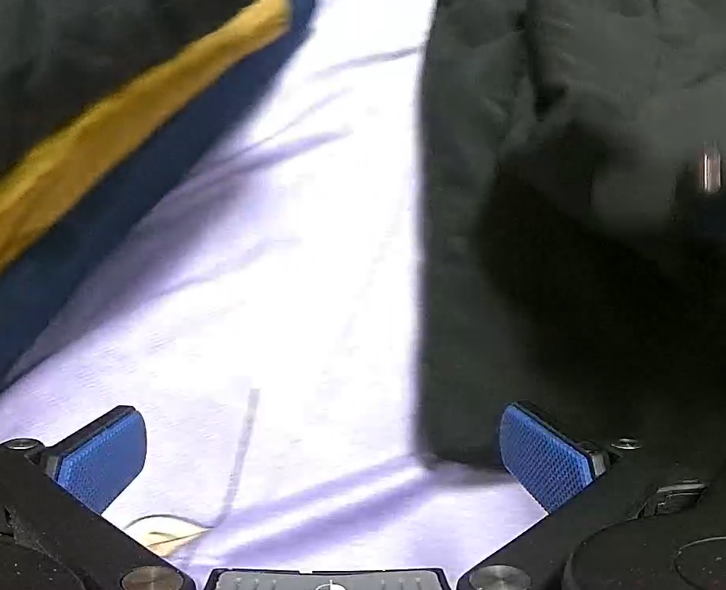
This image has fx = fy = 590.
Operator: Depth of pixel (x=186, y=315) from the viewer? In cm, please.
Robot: Roughly 26.3 centimeters.
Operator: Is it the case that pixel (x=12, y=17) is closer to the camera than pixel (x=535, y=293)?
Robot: Yes.
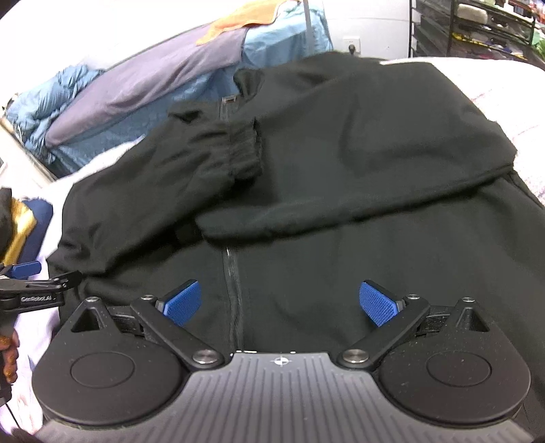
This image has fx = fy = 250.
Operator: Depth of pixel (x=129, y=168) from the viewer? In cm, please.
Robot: Roughly 30.1 centimeters.
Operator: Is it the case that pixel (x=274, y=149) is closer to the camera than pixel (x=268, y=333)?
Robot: No.
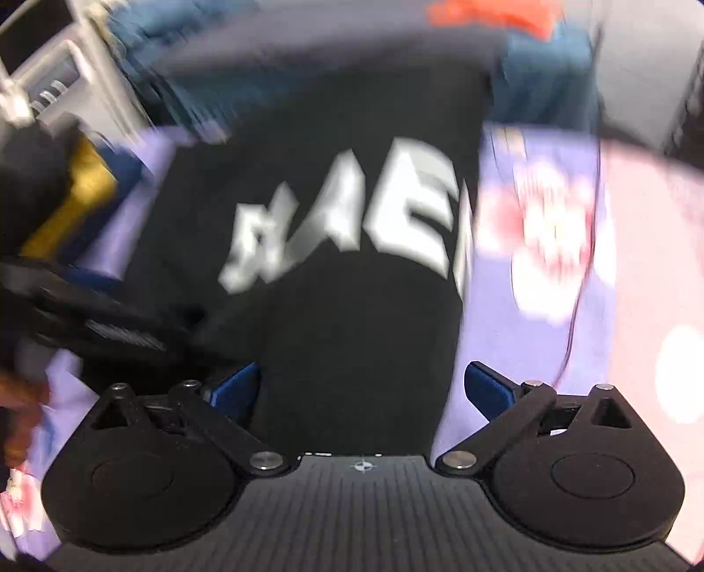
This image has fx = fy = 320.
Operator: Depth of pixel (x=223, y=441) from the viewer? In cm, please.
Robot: Roughly 6.3 centimeters.
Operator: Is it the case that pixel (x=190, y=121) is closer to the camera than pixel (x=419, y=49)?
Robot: No.
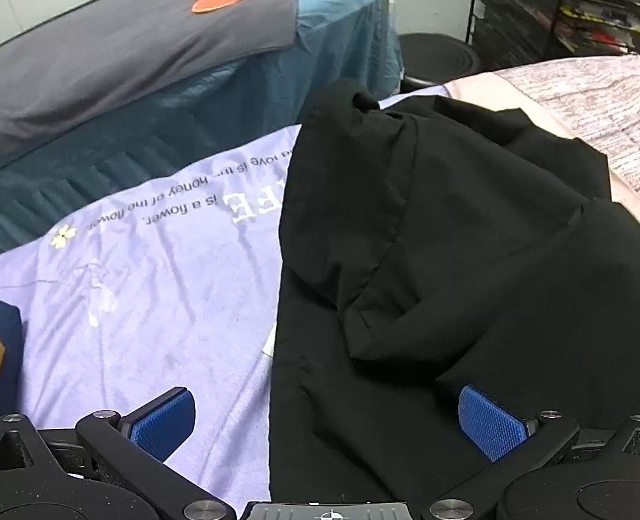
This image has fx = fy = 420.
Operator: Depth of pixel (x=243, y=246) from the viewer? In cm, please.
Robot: Roughly 39.5 centimeters.
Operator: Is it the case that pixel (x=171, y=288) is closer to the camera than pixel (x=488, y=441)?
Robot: No.
